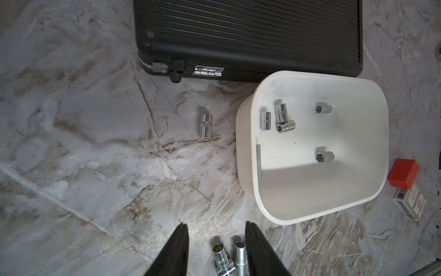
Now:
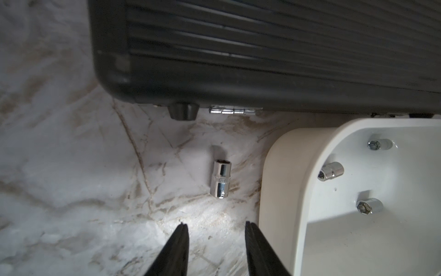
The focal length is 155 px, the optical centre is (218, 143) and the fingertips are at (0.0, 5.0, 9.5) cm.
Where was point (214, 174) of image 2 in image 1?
[201, 122]
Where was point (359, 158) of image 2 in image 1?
[311, 120]
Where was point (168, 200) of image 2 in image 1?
[170, 143]
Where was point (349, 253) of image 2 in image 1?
[311, 191]
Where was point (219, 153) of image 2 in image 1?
[204, 112]
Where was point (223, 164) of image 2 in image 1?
[207, 114]
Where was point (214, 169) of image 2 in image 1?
[201, 120]
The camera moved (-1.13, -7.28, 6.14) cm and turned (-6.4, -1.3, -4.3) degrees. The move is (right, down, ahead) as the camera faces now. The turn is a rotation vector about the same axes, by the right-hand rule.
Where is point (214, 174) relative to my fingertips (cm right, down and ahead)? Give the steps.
In image 1: (201, 122)
Lens distortion: small
Corrected for the turn = (201, 122) rotated by (6.4, 1.3, 4.3) degrees = (207, 103)
Disparity in y = 103 - 174 = -71 px
Pixels from centre = 103 - 143 = -40 px
Depth = (focal length * move down - pixels from centre * move ahead) / disparity = (155 * (-7.28) - (-40) * 6.14) / (-71) = (-1128.4 - (-245.6)) / (-71) = -882.8 / (-71) = 12.4 cm
Right of the camera = (x - centre x) * depth / focal length = (214 - 218) * 12.4 / 155 = -0.3 cm
Down from the camera = (y - centre y) * depth / focal length = (174 - 143) * 12.4 / 155 = 2.5 cm
Offset = (right, down, depth) - fingertips = (-0.3, 2.5, 12.4) - (0.0, 5.0, 9.5) = (-0.3, -2.5, 2.9) cm
If I closed now, would that point be between the fingertips? no
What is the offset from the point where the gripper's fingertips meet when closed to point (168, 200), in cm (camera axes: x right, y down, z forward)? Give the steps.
In image 1: (170, 143)
Lens distortion: small
Corrected for the turn = (170, 143) rotated by (6.4, 1.3, 4.3) degrees = (174, 122)
Disparity in y = 122 - 200 = -78 px
Pixels from centre = 122 - 143 = -21 px
Depth = (focal length * move down - pixels from centre * move ahead) / disparity = (155 * (-7.28) - (-21) * 6.14) / (-78) = (-1128.4 - (-128.94)) / (-78) = -999.46 / (-78) = 12.8 cm
Right of the camera ~ -4.1 cm
Down from the camera ~ 4.4 cm
Offset = (right, down, depth) - fingertips = (-4.1, 4.4, 12.8) - (0.0, 5.0, 9.5) = (-4.1, -0.6, 3.3) cm
If I closed now, would that point be between the fingertips? no
